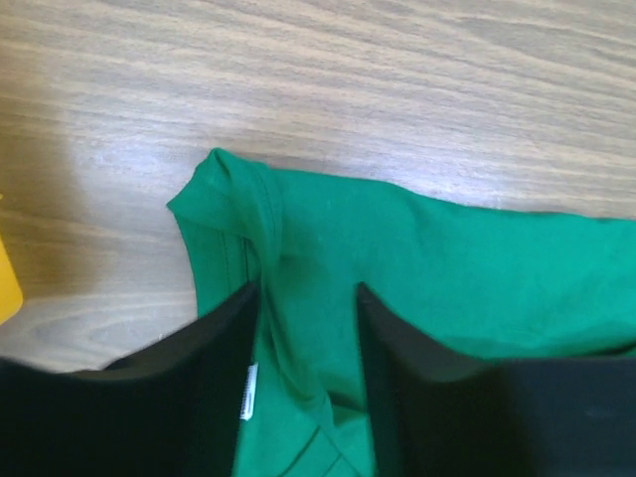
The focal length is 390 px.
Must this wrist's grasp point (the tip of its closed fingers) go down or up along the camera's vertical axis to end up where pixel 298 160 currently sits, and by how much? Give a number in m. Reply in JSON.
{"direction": "up", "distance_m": 0.055}

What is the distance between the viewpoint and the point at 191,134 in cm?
17.1

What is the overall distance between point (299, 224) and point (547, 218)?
0.435 feet

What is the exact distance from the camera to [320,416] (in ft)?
0.657

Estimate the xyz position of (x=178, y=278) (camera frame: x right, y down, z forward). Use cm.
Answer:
(-6.7, 1.6, 18.2)

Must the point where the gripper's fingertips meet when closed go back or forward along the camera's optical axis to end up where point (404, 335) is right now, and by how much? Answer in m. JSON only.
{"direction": "back", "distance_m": 0.056}

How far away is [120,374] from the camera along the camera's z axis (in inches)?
2.59

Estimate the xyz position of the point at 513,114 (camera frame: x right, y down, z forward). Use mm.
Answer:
(97, -65, 195)

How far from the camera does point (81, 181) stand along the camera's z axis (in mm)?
167

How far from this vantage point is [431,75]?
0.605 ft

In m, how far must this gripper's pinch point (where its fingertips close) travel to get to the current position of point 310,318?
0.046

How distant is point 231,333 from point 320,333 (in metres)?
0.089

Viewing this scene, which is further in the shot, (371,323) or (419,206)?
(419,206)

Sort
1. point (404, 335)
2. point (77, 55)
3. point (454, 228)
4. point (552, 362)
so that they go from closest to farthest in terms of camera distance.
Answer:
point (552, 362), point (404, 335), point (77, 55), point (454, 228)

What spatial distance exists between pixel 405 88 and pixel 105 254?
0.158 metres

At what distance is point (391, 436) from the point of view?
0.082 metres

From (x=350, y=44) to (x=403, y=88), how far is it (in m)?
0.032

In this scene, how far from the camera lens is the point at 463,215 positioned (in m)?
0.196

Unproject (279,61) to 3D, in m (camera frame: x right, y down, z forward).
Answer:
(-0.018, -0.081, 0.172)

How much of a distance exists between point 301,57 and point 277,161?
0.047 m

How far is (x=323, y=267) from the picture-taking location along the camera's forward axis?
187 millimetres

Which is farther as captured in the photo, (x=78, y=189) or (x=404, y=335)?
(x=78, y=189)

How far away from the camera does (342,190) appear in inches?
7.12

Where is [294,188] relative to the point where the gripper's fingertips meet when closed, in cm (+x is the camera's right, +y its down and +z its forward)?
(-0.6, -4.1, 2.6)

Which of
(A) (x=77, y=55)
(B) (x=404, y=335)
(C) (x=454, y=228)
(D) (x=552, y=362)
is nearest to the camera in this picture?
(D) (x=552, y=362)

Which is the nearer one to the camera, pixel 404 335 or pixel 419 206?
pixel 404 335

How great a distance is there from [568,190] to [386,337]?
0.174 m
